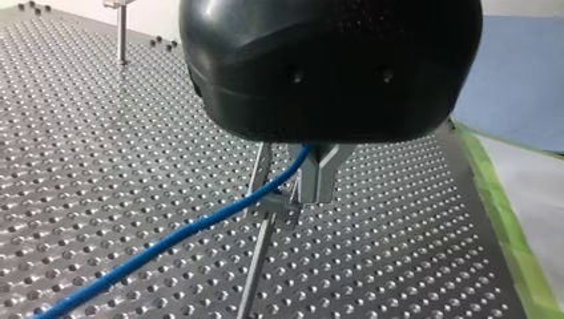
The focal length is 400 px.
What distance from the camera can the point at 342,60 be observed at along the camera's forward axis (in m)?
0.076

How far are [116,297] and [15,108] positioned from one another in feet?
0.967

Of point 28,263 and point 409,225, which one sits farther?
point 409,225

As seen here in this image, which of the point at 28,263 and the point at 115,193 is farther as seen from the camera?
the point at 115,193

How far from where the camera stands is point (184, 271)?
0.320 meters

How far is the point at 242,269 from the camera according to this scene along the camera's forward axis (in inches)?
13.35

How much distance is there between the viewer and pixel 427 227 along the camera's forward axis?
0.451m

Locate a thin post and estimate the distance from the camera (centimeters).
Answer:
(262, 245), 24.7 centimeters

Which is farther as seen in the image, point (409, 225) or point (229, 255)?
point (409, 225)

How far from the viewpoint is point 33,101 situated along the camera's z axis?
1.561 feet

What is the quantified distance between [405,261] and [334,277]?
0.269 ft

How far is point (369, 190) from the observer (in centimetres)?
48.6

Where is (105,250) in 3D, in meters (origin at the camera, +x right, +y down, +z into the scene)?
(-0.142, 0.062, 0.320)

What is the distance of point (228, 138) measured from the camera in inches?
20.05

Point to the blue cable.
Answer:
(165,239)

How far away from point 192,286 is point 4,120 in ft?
0.960

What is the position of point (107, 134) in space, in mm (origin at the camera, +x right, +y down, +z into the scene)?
(-201, -42, 454)

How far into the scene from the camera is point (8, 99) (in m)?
0.465

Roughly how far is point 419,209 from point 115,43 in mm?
556
